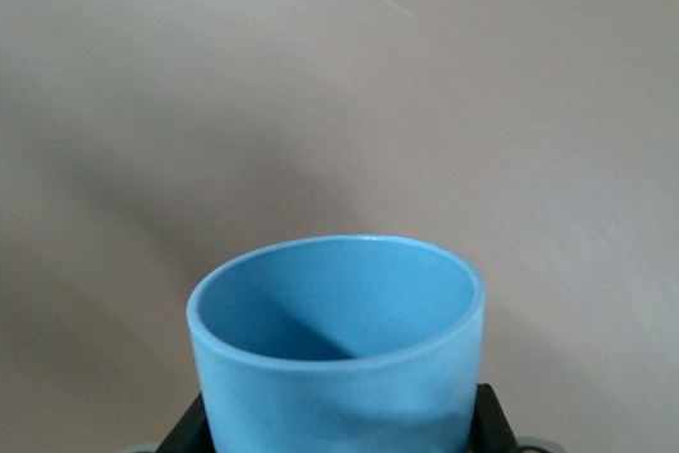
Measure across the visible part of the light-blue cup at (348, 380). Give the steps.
Physical span ≈ 6.7 cm
Opposite edges: (200, 380), (476, 380)
Span in the image = 476 − 200 = 276 px
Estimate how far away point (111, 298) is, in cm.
30.1
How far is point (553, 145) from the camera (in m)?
0.271
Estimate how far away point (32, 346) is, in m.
0.311
